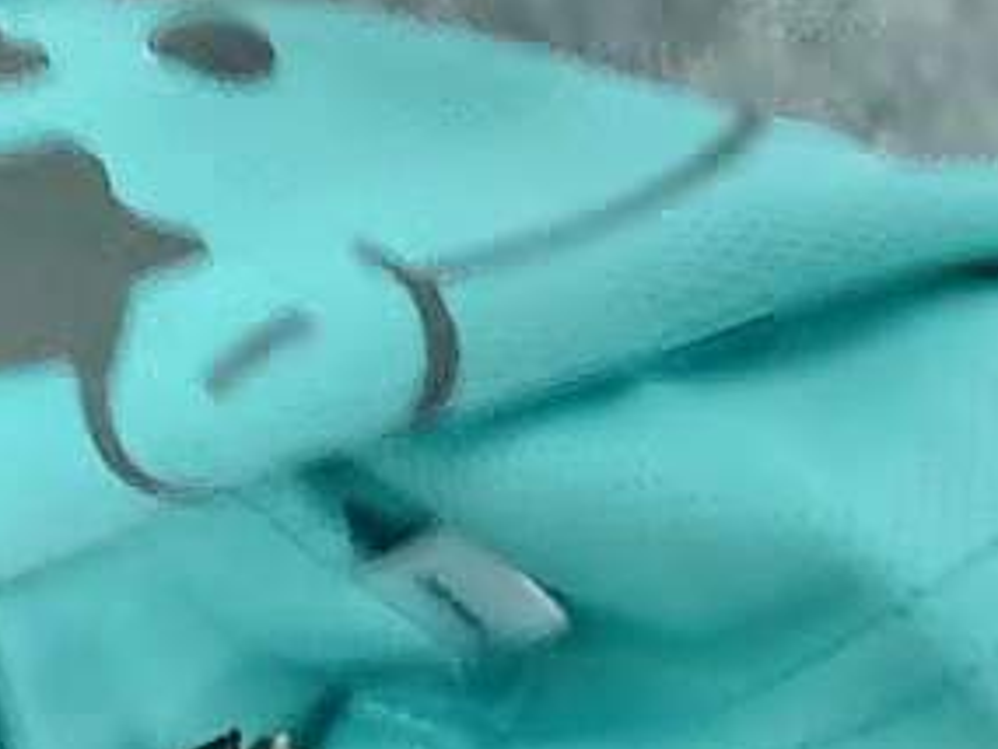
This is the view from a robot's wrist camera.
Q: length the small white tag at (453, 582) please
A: About 1.5 cm
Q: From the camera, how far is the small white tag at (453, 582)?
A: About 13.7 cm
